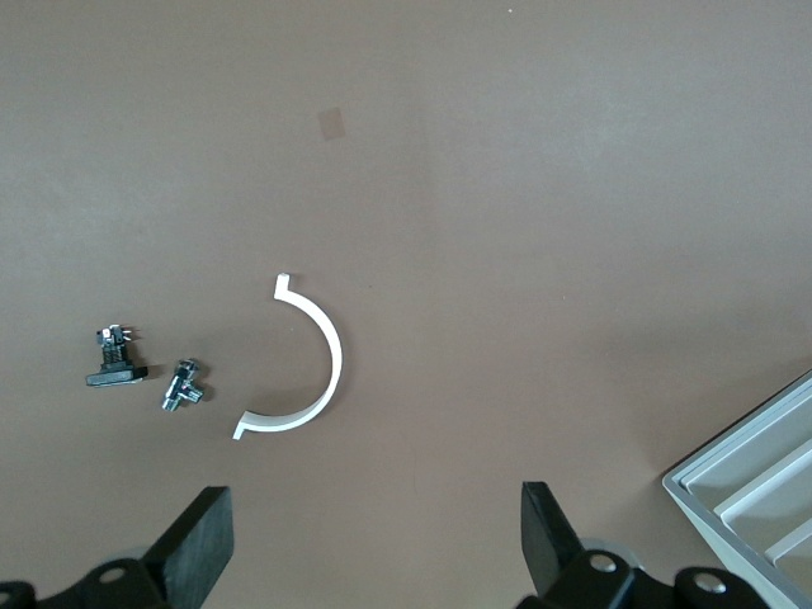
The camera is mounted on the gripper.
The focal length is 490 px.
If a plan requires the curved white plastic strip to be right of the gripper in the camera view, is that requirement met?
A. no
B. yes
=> A. no
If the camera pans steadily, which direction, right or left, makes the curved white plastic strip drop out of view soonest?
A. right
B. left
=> A. right
